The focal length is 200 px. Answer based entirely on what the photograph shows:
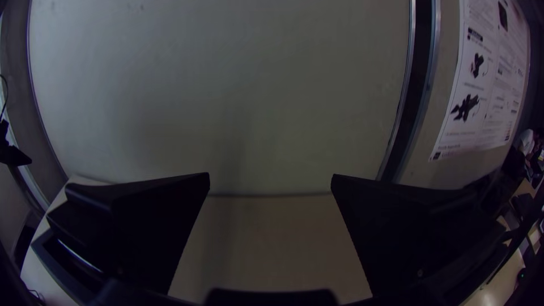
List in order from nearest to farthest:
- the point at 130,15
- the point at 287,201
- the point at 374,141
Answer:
the point at 130,15, the point at 374,141, the point at 287,201

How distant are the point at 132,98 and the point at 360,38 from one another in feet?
1.95

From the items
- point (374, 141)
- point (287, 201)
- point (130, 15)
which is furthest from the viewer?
point (287, 201)

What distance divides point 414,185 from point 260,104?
2.148 feet

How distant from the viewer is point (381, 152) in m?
0.52

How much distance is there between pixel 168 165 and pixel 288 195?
381mm

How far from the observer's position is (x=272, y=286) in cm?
31.9

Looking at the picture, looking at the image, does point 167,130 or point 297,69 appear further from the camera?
point 167,130

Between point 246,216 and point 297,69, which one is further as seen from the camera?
point 246,216

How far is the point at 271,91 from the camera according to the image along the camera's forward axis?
43.1 centimetres

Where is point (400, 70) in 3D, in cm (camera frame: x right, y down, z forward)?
(33.0, -14.9, 39.9)

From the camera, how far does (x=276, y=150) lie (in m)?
0.50

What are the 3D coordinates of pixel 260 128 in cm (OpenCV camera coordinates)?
(-2.6, -0.2, 47.3)

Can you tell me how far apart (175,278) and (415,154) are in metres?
0.76

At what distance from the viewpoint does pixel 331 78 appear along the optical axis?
41.6cm

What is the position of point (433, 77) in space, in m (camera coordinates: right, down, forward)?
(0.440, -0.139, 0.378)

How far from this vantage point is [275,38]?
376 millimetres

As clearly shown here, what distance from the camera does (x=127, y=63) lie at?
15.17 inches

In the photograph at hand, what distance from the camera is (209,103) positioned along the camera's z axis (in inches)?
17.45

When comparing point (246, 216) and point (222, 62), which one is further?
point (246, 216)

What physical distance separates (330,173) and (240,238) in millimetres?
310

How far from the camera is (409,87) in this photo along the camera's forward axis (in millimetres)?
413

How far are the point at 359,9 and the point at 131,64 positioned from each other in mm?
566
